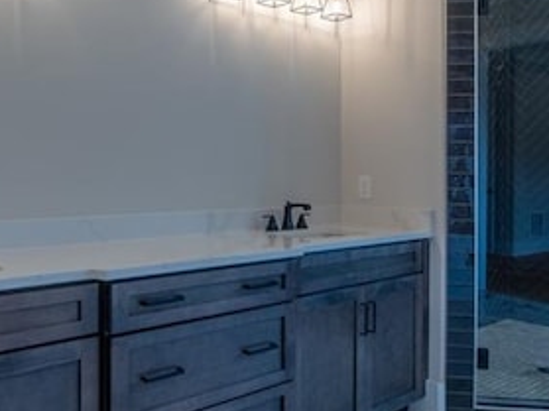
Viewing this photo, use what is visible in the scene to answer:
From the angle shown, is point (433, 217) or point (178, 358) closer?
point (178, 358)

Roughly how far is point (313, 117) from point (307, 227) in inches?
23.8

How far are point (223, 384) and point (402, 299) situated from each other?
1078 millimetres

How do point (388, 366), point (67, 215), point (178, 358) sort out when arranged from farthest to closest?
point (388, 366) → point (67, 215) → point (178, 358)

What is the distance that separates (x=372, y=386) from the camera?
251 cm

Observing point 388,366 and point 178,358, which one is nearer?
point 178,358

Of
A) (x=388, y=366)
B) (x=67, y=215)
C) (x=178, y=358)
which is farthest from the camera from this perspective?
(x=388, y=366)

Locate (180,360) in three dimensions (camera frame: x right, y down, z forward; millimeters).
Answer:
(-301, 482, 1776)

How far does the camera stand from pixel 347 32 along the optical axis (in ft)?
10.4

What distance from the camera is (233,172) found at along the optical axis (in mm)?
2714

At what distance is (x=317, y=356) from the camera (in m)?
2.28

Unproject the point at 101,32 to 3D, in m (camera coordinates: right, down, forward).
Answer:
(-0.70, -0.69, 2.21)

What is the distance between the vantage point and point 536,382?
2.89 meters

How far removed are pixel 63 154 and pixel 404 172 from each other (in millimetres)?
1652

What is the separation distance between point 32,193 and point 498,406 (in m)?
2.28

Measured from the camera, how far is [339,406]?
7.76 feet

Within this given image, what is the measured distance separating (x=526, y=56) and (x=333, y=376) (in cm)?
181

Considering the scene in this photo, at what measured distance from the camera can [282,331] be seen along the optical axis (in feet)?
6.79

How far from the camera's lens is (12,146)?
199 cm

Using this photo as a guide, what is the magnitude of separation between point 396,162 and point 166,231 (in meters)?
1.24

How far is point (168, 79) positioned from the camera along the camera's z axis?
8.00 ft

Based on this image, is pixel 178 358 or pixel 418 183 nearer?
pixel 178 358

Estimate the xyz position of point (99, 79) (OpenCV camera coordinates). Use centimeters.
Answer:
(-71, -51, 221)
